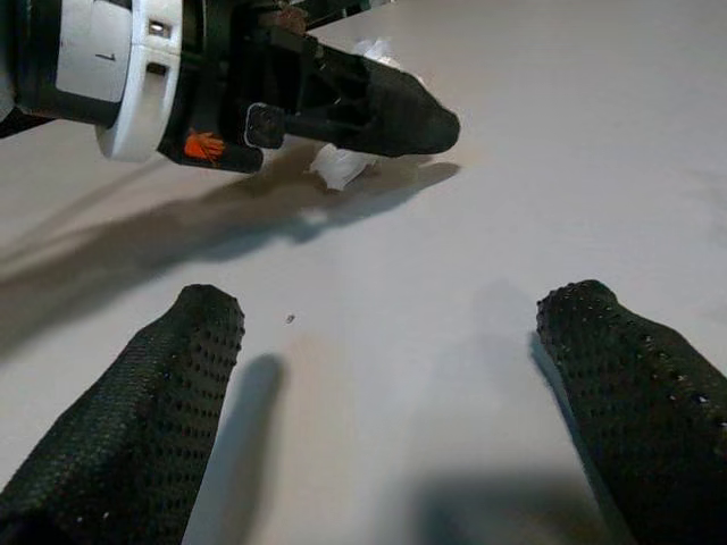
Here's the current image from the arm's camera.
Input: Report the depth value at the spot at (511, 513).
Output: Roughly 7.8 centimetres
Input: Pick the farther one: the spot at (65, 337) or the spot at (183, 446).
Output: The spot at (65, 337)
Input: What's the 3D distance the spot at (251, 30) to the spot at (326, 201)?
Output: Roughly 7.0 centimetres
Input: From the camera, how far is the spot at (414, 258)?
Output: Roughly 14.1 centimetres
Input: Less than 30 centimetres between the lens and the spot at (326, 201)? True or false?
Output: True
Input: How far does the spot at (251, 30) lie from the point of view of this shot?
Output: Roughly 12.8 centimetres
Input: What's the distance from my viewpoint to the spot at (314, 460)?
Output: Roughly 9.3 centimetres
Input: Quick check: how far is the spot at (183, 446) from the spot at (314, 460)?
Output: Roughly 3.3 centimetres
